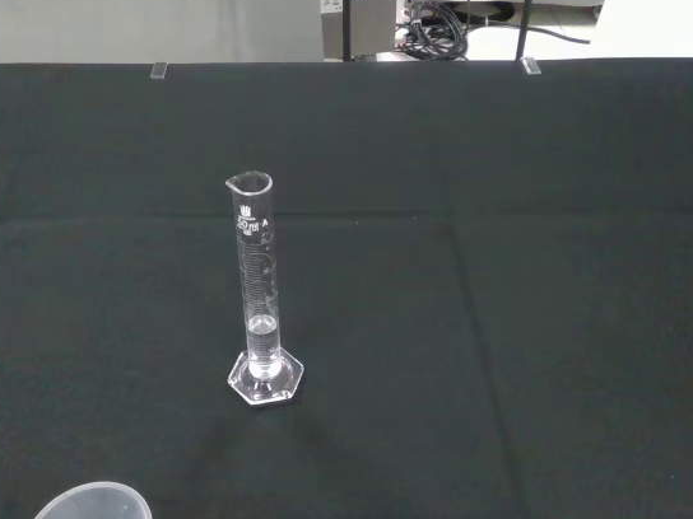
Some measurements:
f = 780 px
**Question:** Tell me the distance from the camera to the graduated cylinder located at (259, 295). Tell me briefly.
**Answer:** Looks like 0.564 m.

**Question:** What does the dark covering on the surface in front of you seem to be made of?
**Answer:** It seems to be made of fabric.

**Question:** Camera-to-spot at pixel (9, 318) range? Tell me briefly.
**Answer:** Looks like 0.683 m.

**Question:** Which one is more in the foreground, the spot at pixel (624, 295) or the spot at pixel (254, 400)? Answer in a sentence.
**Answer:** The spot at pixel (254, 400) is nearer the lens.

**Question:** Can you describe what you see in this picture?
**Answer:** A clear graduated cylinder holding a little clear liquid stands on a dark cloth-like surface, with a translucent round object partly visible at the bottom left and some coiled cables in the background.

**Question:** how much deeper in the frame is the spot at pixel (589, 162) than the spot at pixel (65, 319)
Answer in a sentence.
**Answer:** Depth difference is 0.209 m.

